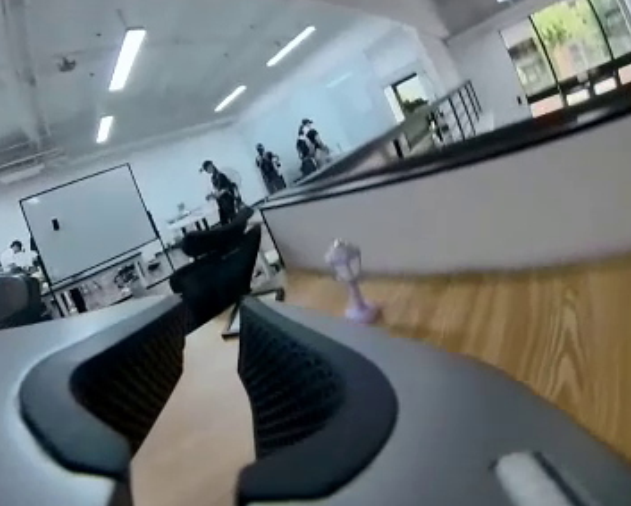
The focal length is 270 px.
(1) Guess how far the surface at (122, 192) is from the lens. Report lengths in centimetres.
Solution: Close to 231.5cm.
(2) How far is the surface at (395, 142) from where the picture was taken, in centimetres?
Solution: I'd estimate 207.8cm.
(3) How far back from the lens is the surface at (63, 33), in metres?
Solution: Somewhere near 1.503m.
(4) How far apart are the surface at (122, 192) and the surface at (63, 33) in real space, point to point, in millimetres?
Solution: roughly 2244mm
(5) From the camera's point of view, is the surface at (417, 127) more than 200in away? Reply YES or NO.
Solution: NO
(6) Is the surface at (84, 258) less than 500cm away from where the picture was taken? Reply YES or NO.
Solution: YES
